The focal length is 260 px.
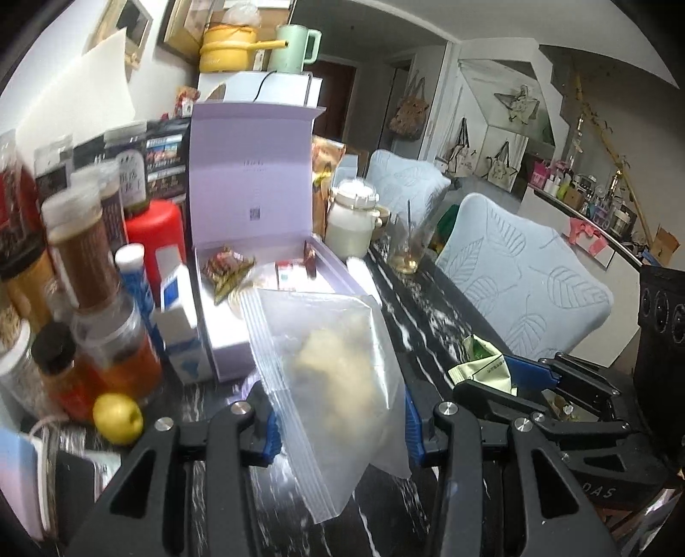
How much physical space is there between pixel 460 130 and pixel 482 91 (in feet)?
1.635

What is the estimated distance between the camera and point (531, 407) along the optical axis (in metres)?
0.092

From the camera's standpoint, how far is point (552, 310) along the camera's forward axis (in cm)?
40.2

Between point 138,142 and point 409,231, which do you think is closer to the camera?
point 138,142

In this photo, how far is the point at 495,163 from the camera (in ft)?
6.578

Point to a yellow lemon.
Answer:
(118, 418)

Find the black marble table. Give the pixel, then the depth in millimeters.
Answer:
(428, 339), 400 millimeters

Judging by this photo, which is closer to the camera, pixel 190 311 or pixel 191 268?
pixel 190 311

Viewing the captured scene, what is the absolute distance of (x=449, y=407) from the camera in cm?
7.9

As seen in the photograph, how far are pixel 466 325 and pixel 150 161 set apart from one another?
23.63 inches

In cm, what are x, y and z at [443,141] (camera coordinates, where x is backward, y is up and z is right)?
(-176.8, 119.9, 82.7)

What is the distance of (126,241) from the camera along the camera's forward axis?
0.684ft

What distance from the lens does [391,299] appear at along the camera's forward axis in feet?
1.538

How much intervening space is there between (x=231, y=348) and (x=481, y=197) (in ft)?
2.043

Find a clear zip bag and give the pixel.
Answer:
[330,377]

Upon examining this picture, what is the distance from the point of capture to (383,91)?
259.6 centimetres

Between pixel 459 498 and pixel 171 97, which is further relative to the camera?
pixel 171 97

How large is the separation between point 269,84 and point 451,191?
1.799 meters

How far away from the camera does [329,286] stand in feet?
1.506

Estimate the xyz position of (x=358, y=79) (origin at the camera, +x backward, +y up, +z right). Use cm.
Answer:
(-293.0, 308.1, 26.2)
